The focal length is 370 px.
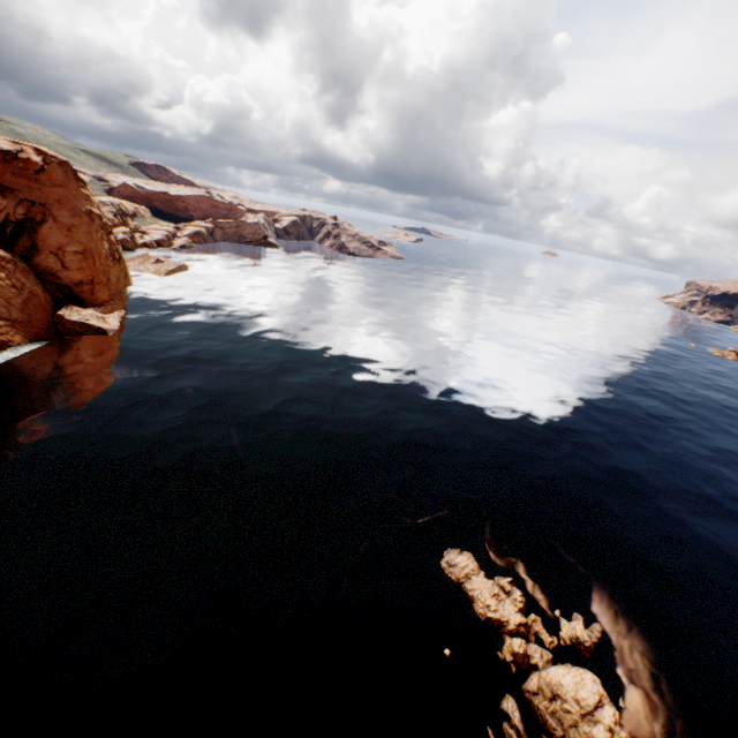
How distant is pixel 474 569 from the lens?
24.0 meters

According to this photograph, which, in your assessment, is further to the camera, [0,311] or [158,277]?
[158,277]

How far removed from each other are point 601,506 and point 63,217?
70.0m

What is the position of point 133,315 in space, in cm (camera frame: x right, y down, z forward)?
(-3379, -768, 5288)

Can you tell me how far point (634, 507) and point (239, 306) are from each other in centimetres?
6058

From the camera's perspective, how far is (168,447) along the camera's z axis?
30.0 m

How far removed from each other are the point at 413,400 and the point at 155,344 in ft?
107

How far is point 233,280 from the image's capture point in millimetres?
78062

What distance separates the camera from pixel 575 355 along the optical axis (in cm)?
7138

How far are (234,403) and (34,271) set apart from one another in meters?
33.2

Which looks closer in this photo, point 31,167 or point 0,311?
point 0,311

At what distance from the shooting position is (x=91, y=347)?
140 feet

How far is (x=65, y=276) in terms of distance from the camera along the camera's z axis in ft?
159

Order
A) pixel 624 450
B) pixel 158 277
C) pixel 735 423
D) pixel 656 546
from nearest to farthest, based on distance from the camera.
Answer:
1. pixel 656 546
2. pixel 624 450
3. pixel 735 423
4. pixel 158 277

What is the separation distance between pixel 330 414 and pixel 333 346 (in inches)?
727

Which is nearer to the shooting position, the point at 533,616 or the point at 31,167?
the point at 533,616

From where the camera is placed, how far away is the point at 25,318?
41281 millimetres

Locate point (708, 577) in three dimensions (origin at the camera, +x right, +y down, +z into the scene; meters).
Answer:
(25.24, 15.47, 27.42)

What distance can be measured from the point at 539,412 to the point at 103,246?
210 ft

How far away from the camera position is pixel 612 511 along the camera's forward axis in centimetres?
3225

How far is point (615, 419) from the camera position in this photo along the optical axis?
49.0 metres

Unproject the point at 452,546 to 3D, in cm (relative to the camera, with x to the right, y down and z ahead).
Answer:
(591, 1251, 2608)

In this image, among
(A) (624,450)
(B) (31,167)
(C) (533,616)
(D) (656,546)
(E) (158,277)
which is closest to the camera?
(C) (533,616)
